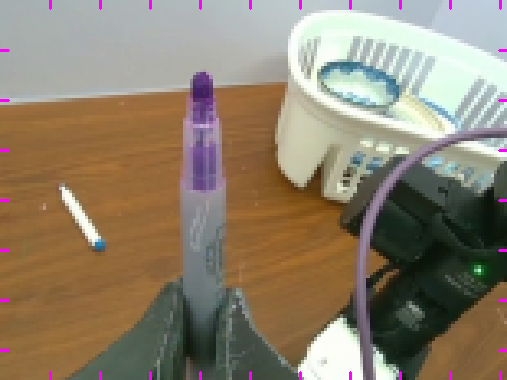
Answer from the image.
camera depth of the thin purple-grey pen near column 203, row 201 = 109 millimetres
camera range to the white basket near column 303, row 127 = 608 millimetres
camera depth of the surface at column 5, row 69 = 637 millimetres
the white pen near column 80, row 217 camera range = 538 millimetres
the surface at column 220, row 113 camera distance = 767 millimetres
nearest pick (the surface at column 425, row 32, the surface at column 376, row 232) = The surface at column 376, row 232
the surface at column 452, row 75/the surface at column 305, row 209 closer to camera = The surface at column 305, row 209
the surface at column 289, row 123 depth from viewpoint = 639 millimetres
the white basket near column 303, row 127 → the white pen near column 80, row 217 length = 291 millimetres
